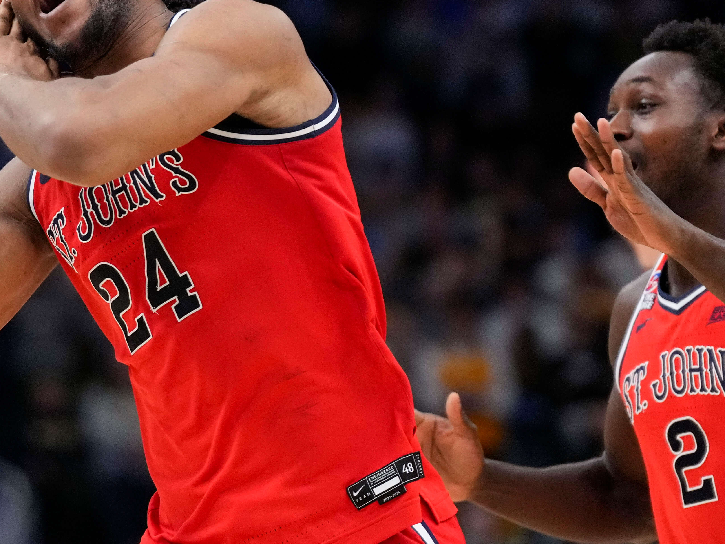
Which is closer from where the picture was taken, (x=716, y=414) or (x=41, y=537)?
(x=716, y=414)

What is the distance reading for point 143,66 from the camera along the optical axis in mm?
6802

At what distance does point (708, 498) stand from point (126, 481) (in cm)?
1675

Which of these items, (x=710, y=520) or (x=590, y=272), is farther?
(x=590, y=272)

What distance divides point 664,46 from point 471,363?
16792mm

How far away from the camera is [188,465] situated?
7.31 meters

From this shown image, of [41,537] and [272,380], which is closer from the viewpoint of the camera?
[272,380]

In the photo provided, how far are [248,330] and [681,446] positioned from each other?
1252 mm

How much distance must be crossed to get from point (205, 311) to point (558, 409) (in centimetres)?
1708

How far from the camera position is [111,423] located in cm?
2472

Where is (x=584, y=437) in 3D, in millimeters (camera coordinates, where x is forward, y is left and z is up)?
(23418, -1515, -1129)

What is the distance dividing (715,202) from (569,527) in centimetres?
135

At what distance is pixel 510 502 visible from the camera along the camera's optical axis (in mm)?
9045

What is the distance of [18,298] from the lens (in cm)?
820

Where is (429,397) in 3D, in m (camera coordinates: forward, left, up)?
(24.67, -0.48, -0.90)

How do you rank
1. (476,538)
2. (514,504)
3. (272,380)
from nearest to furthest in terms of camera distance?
1. (272,380)
2. (514,504)
3. (476,538)

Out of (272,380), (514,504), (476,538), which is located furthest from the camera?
(476,538)

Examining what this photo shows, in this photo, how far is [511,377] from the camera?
83.1ft

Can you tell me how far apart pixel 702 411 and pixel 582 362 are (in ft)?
55.1

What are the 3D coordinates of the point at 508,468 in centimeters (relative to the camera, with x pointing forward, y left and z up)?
(914, -39, -52)

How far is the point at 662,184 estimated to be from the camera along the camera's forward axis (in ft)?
26.5

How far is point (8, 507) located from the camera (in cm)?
2431

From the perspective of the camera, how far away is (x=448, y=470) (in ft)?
29.2
